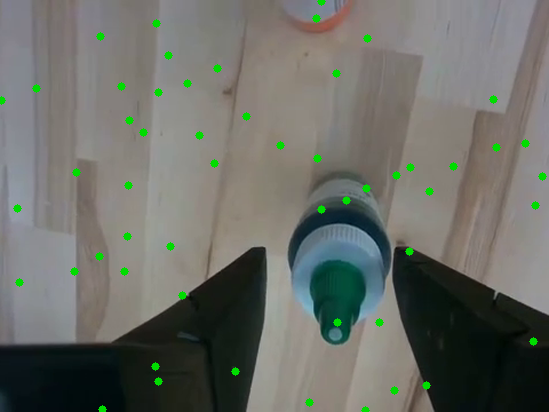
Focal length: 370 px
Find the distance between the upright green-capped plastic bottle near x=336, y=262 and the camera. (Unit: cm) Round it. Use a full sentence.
Relative to the camera, the upright green-capped plastic bottle near x=336, y=262 sits at a depth of 10 cm.
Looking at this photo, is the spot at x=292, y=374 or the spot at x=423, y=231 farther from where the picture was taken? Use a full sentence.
Between the spot at x=292, y=374 and the spot at x=423, y=231, the more distant from the lens is the spot at x=292, y=374.
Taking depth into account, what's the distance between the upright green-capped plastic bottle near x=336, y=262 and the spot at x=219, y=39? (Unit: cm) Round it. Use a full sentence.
The actual distance between the upright green-capped plastic bottle near x=336, y=262 and the spot at x=219, y=39 is close to 14 cm.
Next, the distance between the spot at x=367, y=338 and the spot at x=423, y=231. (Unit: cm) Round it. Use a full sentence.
The spot at x=367, y=338 and the spot at x=423, y=231 are 7 cm apart.
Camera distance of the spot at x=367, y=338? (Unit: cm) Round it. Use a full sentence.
The spot at x=367, y=338 lies at roughly 21 cm from the camera.
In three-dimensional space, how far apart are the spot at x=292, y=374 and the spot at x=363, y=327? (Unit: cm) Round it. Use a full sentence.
The distance from the spot at x=292, y=374 to the spot at x=363, y=327 is 5 cm.
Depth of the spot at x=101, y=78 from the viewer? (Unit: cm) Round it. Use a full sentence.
The scene depth at the spot at x=101, y=78 is 21 cm.
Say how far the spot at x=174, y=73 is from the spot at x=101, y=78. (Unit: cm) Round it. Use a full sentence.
From the spot at x=174, y=73 to the spot at x=101, y=78 it is 4 cm.
